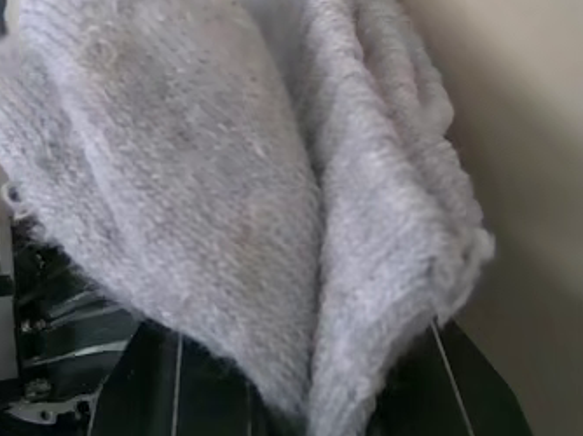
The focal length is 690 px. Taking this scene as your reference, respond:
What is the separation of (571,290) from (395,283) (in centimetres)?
3.2

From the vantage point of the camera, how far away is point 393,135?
0.070 metres

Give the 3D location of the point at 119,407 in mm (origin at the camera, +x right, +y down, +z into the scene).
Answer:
(-15, 17, 62)

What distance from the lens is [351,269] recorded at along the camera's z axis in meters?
0.063

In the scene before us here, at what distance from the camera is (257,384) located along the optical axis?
2.44 inches

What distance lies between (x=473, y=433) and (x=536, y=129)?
1.48 inches

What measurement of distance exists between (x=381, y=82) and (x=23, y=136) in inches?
1.58

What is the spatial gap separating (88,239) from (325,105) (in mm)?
29

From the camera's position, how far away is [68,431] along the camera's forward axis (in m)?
0.214

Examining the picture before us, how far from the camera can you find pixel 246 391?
0.200 feet

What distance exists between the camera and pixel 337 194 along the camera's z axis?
0.068 m

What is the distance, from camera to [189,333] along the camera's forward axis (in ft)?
0.206

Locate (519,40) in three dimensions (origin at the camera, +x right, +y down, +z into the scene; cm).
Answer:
(2.7, -2.1, 8.1)

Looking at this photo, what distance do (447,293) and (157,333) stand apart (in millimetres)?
28

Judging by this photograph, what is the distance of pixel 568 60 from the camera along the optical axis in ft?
0.249

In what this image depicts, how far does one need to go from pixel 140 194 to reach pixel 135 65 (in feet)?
0.043

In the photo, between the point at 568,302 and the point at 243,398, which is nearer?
the point at 243,398

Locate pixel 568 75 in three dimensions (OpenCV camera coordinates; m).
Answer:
(0.030, -0.016, 0.076)

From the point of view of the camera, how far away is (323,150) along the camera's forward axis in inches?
2.82
